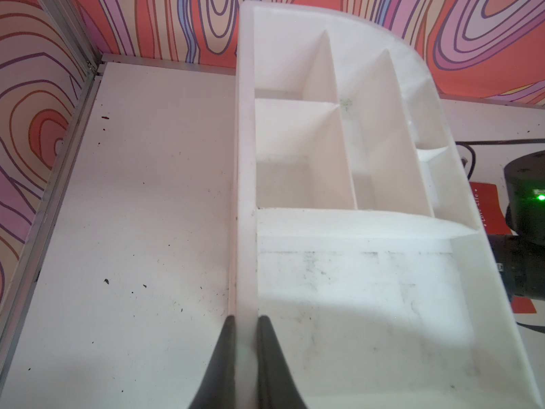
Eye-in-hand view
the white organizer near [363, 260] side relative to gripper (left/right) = right
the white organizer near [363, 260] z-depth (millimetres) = 158
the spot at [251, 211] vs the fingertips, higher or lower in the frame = higher
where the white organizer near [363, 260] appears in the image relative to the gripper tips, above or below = above
